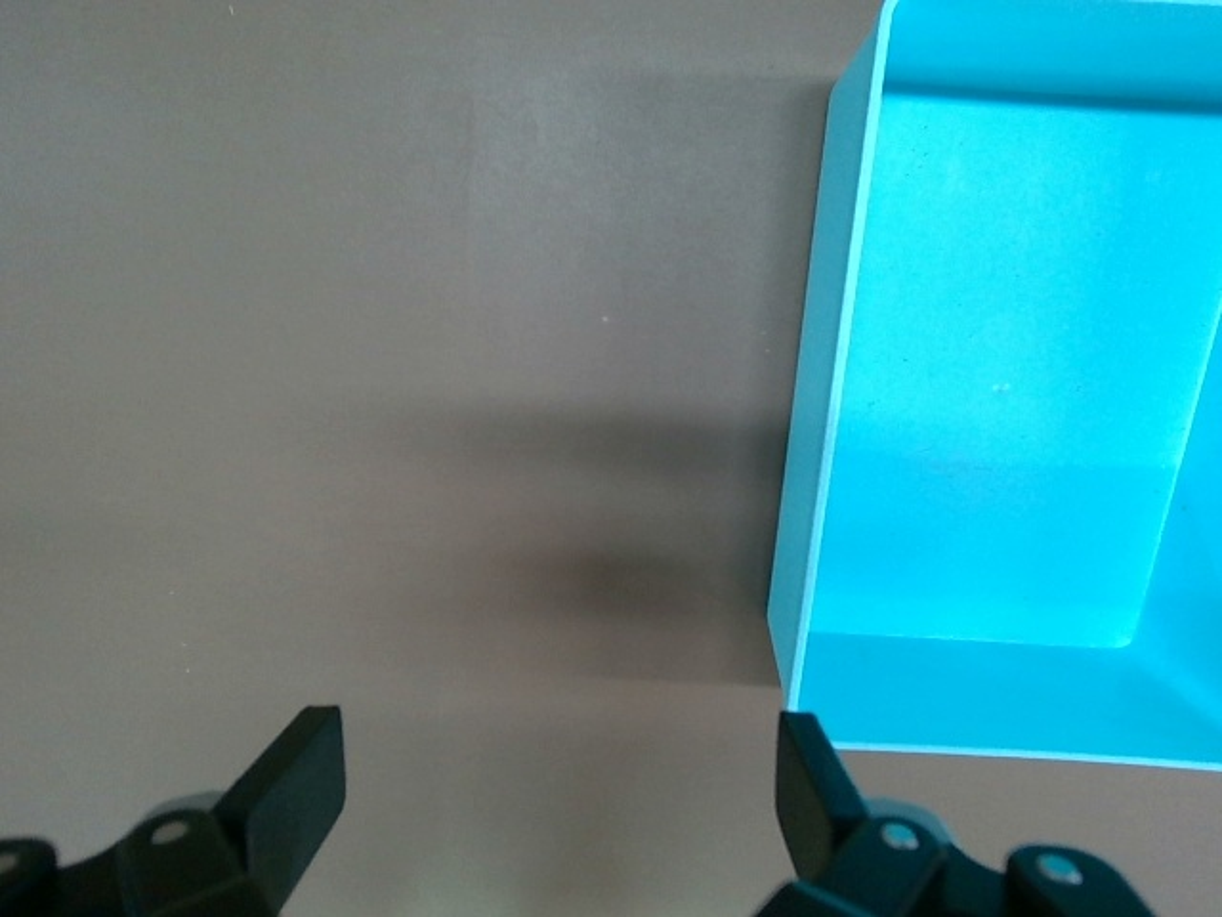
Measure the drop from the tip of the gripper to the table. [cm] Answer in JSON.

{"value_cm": 25.6}

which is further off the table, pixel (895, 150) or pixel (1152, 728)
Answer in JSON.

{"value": "pixel (1152, 728)"}

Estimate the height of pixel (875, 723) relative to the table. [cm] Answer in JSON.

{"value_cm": 8.7}

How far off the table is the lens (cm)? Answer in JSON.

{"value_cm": 40.0}

